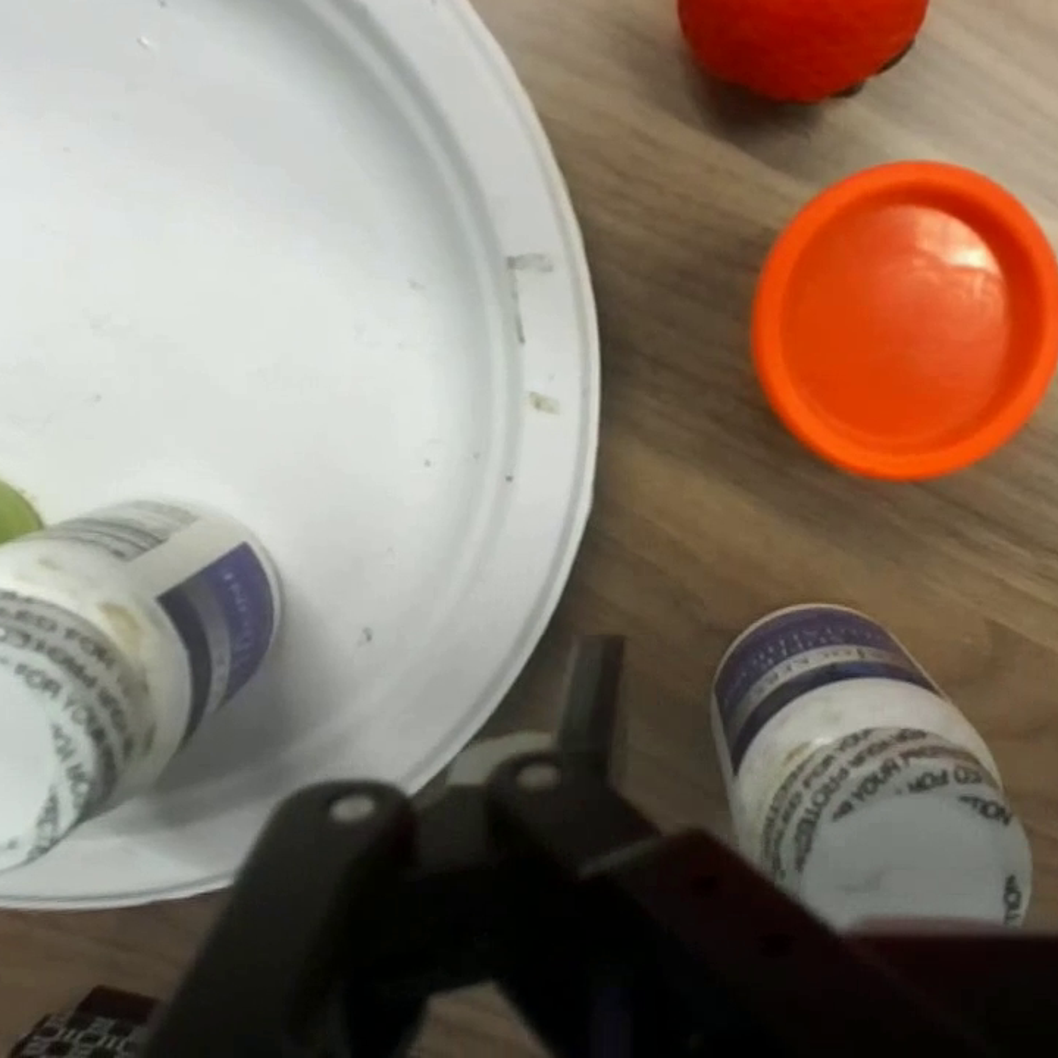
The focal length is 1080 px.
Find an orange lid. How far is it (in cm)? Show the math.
Location: (911, 288)
Opposite edges: (796, 434), (1022, 208)
Size in pixels = √((1022 - 796)² + (434 - 208)²) = 320 px
True size ≈ 5.1 cm
Depth = focal length × true size / size in pixels = 1080 × 5.1 / 320 = 17.2 cm
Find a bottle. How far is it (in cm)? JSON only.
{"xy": [5, 707], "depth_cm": 14.9}
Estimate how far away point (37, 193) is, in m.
0.215
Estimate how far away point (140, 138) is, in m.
0.214
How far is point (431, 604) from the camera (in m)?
0.226
